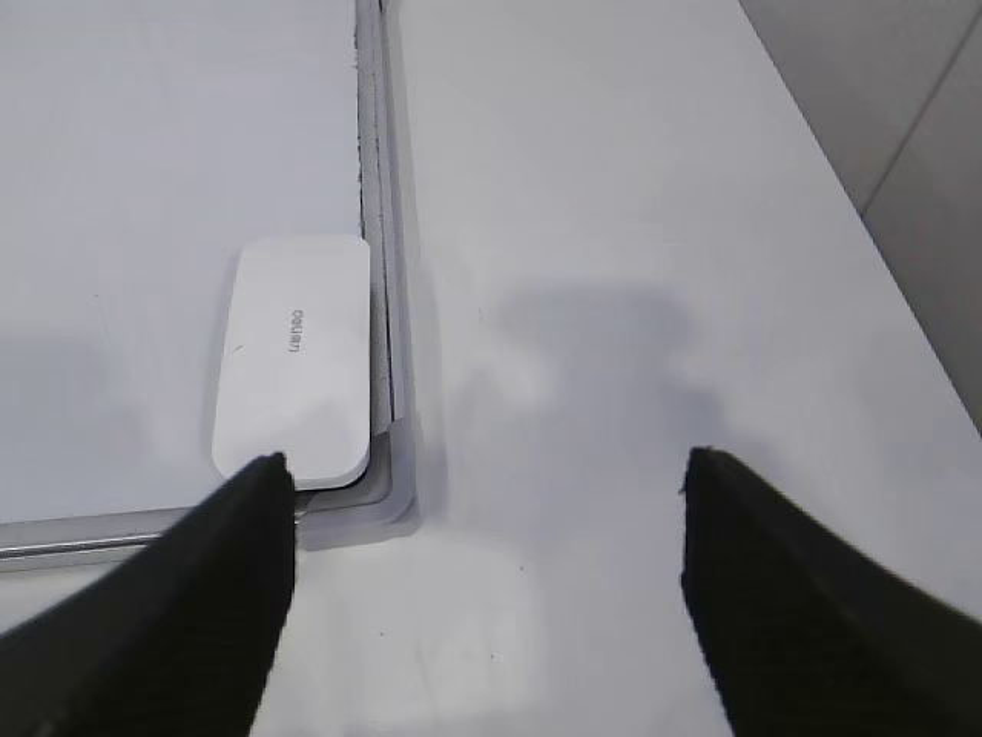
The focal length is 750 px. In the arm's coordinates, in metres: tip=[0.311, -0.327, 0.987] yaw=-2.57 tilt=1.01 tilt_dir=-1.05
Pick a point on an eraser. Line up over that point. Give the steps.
Eraser: pixel (295, 356)
Where the gripper would land: (439, 697)
Offset right in the picture ≈ -0.066 m
Offset up in the picture ≈ 0.128 m
Picture right, in the arm's axes = (cos(yaw), sin(yaw)) = (cos(-2.57), sin(-2.57)) = (-0.841, -0.541)
Picture up, in the arm's axes = (-sin(yaw), cos(yaw)) = (0.541, -0.841)
Move = offset right × picture right + offset up × picture up = -0.066 × (-0.841, -0.541) + 0.128 × (0.541, -0.841) = (0.125, -0.072) m
New position = tip + move = (0.311, -0.327) + (0.125, -0.072) = (0.436, -0.399) m
Length of the move = √(0.125² + (-0.072)²) = 0.144 m
Lined up before the move (within 0.02 m)? 0.144 ≥ 0.02, so no
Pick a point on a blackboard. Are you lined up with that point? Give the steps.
Blackboard: pixel (154, 186)
Where the gripper would land: (439, 697)
Offset right in the picture ≈ -0.166 m
Offset up in the picture ≈ 0.266 m
Picture right, in the arm's axes = (cos(yaw), sin(yaw)) = (cos(-2.57), sin(-2.57)) = (-0.841, -0.541)
Picture up, in the arm's axes = (-sin(yaw), cos(yaw)) = (0.541, -0.841)
Move = offset right × picture right + offset up × picture up = -0.166 × (-0.841, -0.541) + 0.266 × (0.541, -0.841) = (0.284, -0.134) m
New position = tip + move = (0.311, -0.327) + (0.284, -0.134) = (0.595, -0.461) m
Length of the move = √(0.284² + (-0.134)²) = 0.314 m
Lined up (within 0.02 m)? 0.314 ≥ 0.02, so no
